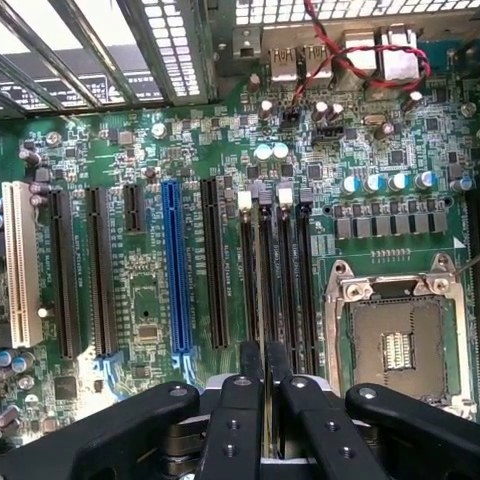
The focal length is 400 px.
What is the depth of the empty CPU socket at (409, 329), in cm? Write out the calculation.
Real span ≈ 7.8 cm
Opposite edges: (325, 332), (466, 328)
Span in the image = sqrt((466 - 325)^2 + (332 - 328)^2) = 141 px
Distance = focal length * real span / span in the image = 400 * 7.8 / 141 = 22.1 cm
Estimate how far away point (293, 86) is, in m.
0.209
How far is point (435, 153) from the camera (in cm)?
21.5
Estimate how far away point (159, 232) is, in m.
0.217
